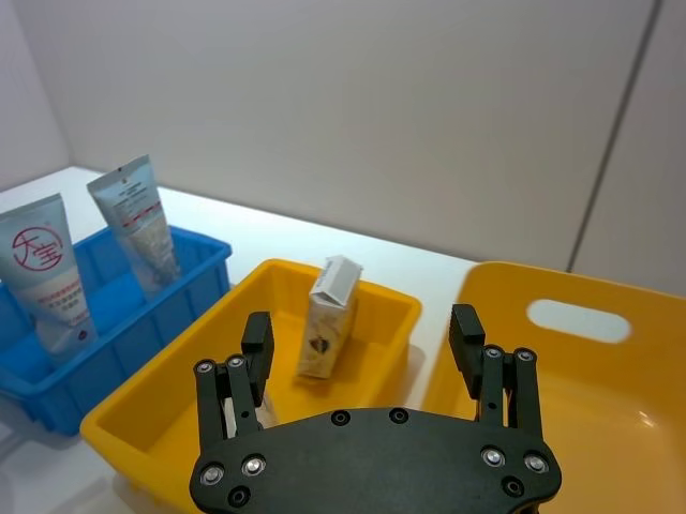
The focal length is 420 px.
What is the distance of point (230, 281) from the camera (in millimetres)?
548

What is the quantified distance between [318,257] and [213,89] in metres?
0.296

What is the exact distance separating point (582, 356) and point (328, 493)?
364mm

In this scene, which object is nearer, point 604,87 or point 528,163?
point 604,87

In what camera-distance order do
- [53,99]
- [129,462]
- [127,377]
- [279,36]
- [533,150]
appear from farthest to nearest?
[53,99], [279,36], [533,150], [127,377], [129,462]

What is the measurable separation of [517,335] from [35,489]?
42.7cm

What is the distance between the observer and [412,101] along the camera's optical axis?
51.8cm

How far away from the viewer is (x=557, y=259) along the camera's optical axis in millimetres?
549

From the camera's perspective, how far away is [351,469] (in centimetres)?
10.4

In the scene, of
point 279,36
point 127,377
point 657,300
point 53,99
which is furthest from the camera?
point 53,99

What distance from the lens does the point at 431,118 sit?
520 millimetres

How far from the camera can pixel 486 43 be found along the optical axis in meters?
0.452

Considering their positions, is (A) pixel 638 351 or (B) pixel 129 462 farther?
(A) pixel 638 351

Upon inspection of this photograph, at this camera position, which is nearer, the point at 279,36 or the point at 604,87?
the point at 604,87

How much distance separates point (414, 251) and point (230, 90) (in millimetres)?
354

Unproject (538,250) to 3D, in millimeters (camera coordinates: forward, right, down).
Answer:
(553, 254, -9)

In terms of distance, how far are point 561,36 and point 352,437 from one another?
463mm

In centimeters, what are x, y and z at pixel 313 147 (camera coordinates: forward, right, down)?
(60.6, -4.6, -15.7)

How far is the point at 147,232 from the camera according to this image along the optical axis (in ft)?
1.438

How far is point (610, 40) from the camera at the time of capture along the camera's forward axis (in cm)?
40.5

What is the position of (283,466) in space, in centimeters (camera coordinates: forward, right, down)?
(10.7, -1.6, 5.3)

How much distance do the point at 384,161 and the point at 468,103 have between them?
133 mm

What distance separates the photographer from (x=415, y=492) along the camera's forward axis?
0.320 ft
